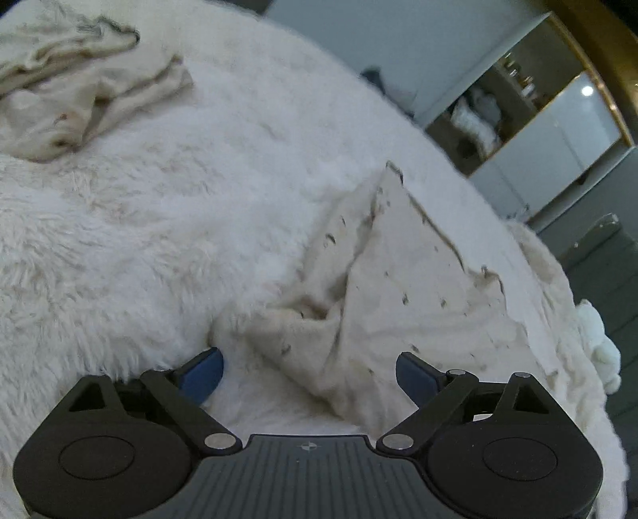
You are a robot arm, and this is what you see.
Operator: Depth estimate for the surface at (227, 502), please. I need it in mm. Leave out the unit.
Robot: 40
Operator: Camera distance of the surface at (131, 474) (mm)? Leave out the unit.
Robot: 42
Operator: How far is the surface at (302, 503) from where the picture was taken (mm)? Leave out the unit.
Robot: 42
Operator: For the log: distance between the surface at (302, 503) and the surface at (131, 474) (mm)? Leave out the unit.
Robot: 36
